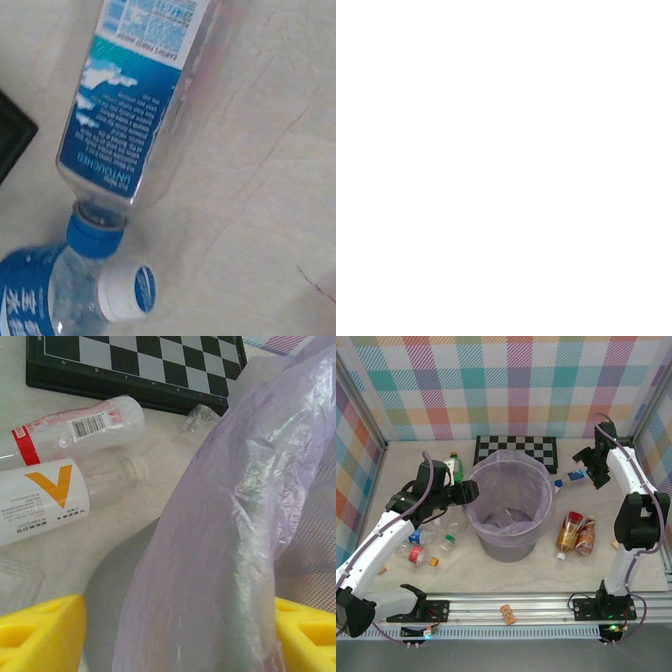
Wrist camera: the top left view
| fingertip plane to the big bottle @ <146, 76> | 9 cm |
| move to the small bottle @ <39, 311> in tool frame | left: 6 cm / down: 10 cm / forward: 8 cm |
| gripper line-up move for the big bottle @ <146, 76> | left: 0 cm / up: 3 cm |
